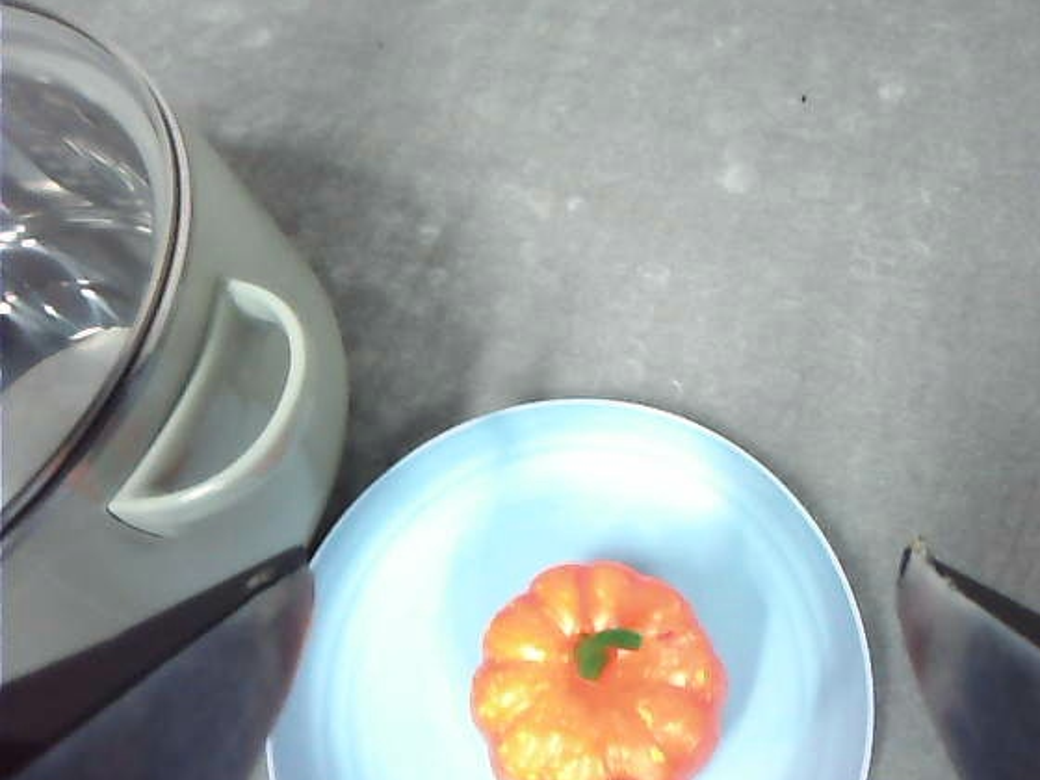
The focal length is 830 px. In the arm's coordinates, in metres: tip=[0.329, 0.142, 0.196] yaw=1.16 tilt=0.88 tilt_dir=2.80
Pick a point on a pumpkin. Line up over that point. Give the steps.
Pumpkin: at (600, 678)
Spot straight below the gripper: (635, 705)
Error right in the image ~ -0.010 m
Error up in the image ~ 0.008 m
Image right, in the arm's axes = (cos(yaw), sin(yaw)) = (cos(1.16), sin(1.16)) = (0.399, 0.917)
Image up, in the arm's axes = (-sin(yaw), cos(yaw)) = (-0.917, 0.399)
Move = error right * image right + error up * image up = -0.010 * (0.399, 0.917) + 0.008 * (-0.917, 0.399) = (-0.011, -0.006) m
Goal = tip + move = (0.329, 0.142) + (-0.011, -0.006) = (0.318, 0.136) m
Distance to move = sqrt((-0.011)**2 + (-0.006)**2) = 0.013 m
Already lined up (within 0.02 m)? 0.013 < 0.02, so yes
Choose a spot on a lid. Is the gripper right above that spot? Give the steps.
Lid: at (88, 188)
Spot straight below the gripper: (635, 705)
Error right in the image ~ -0.198 m
Error up in the image ~ 0.176 m
Image right, in the arm's axes = (cos(yaw), sin(yaw)) = (cos(1.16), sin(1.16)) = (0.399, 0.917)
Image up, in the arm's axes = (-sin(yaw), cos(yaw)) = (-0.917, 0.399)
Move = error right * image right + error up * image up = -0.198 * (0.399, 0.917) + 0.176 * (-0.917, 0.399) = (-0.240, -0.111) m
Goal = tip + move = (0.329, 0.142) + (-0.240, -0.111) = (0.089, 0.031) m
Distance to move = sqrt((-0.240)**2 + (-0.111)**2) = 0.264 m
Lined up (within 0.02 m)? 0.264 >= 0.02, so no
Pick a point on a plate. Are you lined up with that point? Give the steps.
Plate: at (526, 489)
Spot straight below the gripper: (635, 705)
Error right in the image ~ -0.044 m
Error up in the image ~ 0.088 m
Image right, in the arm's axes = (cos(yaw), sin(yaw)) = (cos(1.16), sin(1.16)) = (0.399, 0.917)
Image up, in the arm's axes = (-sin(yaw), cos(yaw)) = (-0.917, 0.399)
Move = error right * image right + error up * image up = -0.044 * (0.399, 0.917) + 0.088 * (-0.917, 0.399) = (-0.098, -0.005) m
Goal = tip + move = (0.329, 0.142) + (-0.098, -0.005) = (0.231, 0.137) m
Distance to move = sqrt((-0.098)**2 + (-0.005)**2) = 0.098 m
Lined up (within 0.02 m)? 0.098 >= 0.02, so no
